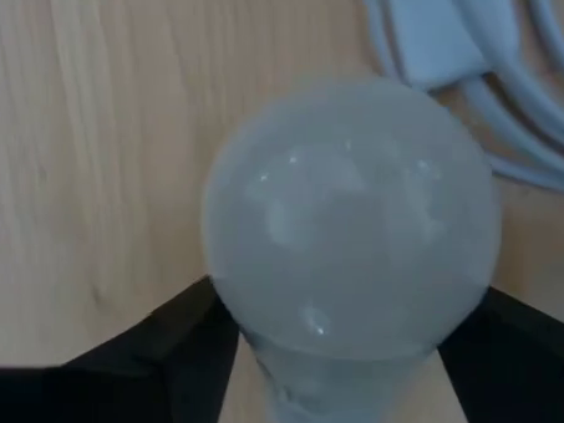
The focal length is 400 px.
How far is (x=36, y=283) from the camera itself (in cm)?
14.6

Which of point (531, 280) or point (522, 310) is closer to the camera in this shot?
point (522, 310)

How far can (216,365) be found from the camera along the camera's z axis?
82 mm

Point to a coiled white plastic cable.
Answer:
(558,126)

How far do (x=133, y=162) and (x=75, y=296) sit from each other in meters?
0.053

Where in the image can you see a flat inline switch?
(431, 30)

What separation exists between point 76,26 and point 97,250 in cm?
7.5

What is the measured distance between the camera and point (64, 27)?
0.442ft

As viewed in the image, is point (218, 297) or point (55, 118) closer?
point (218, 297)

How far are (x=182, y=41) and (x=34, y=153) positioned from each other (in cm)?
6.5

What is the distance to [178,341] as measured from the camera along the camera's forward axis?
6.5cm

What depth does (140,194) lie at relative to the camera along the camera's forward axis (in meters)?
0.136

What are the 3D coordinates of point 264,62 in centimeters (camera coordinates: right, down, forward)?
(-0.5, -4.6, 12.5)

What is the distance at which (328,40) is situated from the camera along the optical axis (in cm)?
12.1

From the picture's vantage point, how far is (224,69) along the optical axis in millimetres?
127

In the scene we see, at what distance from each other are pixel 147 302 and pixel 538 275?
0.412 ft

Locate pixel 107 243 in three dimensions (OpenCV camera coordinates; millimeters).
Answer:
(-60, 11, 140)

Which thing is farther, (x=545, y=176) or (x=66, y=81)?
(x=66, y=81)

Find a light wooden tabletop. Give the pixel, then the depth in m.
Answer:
[42, 172], 0.141 m

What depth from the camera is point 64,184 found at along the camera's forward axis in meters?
0.140
